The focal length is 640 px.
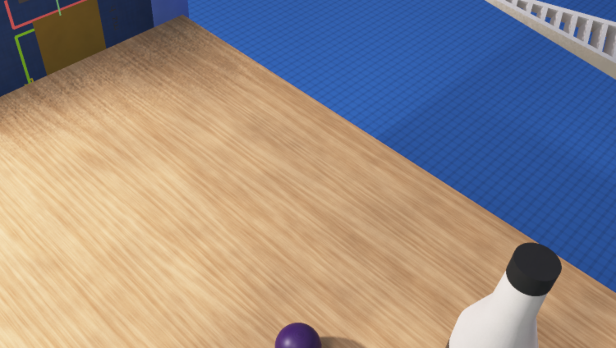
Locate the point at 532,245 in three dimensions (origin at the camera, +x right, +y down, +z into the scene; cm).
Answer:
(14.5, 4.6, 41.4)

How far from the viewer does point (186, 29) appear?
3.170 ft

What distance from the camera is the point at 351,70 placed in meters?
2.07

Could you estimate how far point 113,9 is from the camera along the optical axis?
0.89 metres

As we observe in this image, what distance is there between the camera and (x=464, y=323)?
466 mm

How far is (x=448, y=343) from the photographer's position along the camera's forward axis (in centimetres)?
49.3

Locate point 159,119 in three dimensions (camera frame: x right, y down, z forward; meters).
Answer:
(-0.192, -0.071, 0.820)

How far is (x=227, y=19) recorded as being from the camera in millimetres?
2230

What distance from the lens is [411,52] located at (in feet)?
7.09

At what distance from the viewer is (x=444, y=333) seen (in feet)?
2.06

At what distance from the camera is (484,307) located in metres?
0.45

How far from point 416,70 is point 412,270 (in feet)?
4.91

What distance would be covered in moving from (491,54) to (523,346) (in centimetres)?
188.1

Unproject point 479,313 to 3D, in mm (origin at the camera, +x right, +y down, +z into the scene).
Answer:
(121, 99, 453)
